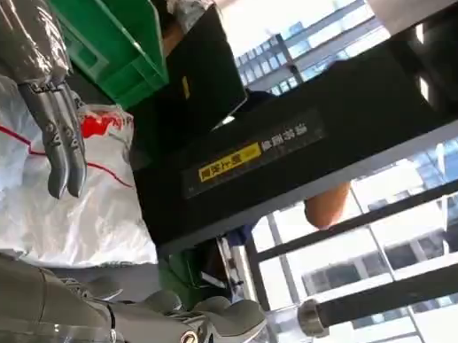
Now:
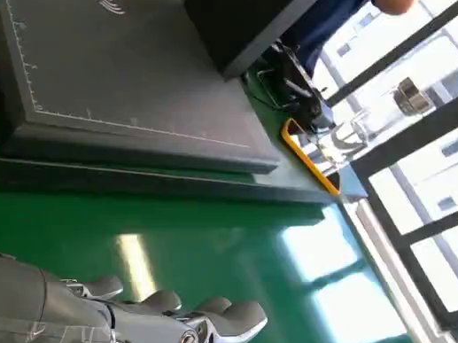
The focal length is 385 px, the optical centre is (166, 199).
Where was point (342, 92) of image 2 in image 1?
[273, 250]
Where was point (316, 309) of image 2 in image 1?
out of view
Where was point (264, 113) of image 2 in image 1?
[178, 292]
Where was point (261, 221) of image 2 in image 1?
out of view
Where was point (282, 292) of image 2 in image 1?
out of view
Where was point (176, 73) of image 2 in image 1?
hidden
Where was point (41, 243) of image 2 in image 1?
out of view
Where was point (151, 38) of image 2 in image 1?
hidden
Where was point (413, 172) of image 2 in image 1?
out of view
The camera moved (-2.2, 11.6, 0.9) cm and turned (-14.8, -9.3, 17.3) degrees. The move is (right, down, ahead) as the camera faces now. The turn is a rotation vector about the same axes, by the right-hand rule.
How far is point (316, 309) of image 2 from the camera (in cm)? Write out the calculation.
Match in image 1: out of view, so can't triangulate
Estimated depth ≈ 60.4 cm
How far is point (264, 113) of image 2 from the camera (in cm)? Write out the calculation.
Match in image 1: (178, 292)
Lens distortion: small
Without the rotation = (178, 292) rotated by (14.8, 9.3, -17.3) degrees = (252, 176)
Parallax in y = 176 - 113 = 63 px
Pixels from centre = 176 - 199 = -23 px
Depth = (focal length * move down - pixels from centre * move ahead) / parallax = (385 * 11.6 - (-23) * 0.9) / 63 = (4466 - (-20.7)) / 63 = 4486.7 / 63 = 71.2 cm
